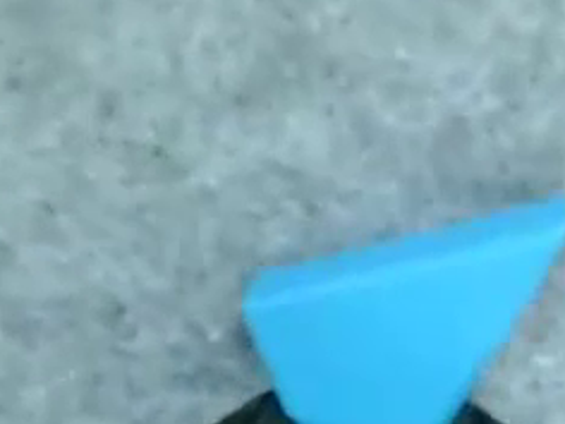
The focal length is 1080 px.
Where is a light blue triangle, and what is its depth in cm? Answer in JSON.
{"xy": [398, 336], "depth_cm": 10.4}
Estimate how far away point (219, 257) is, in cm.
11.2
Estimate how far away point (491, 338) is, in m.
0.10
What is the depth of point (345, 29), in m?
0.10
